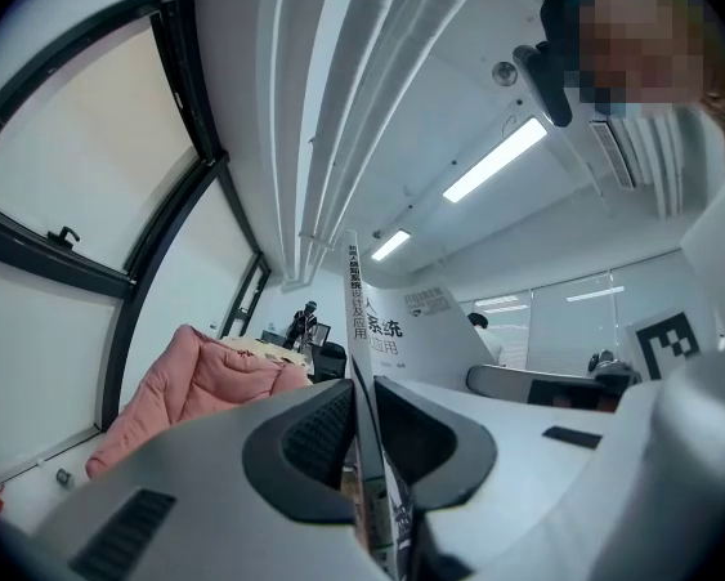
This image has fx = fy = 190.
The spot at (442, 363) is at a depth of 0.16 m.
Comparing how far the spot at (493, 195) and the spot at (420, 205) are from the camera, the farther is the spot at (493, 195).
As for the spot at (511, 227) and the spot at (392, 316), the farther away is the spot at (511, 227).
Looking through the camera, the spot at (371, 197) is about 2.24 m away.
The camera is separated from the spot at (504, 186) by 2.30 m.
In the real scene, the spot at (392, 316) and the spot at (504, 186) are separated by 3.38 m, point to point.
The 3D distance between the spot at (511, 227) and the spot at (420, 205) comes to 2.07 m.
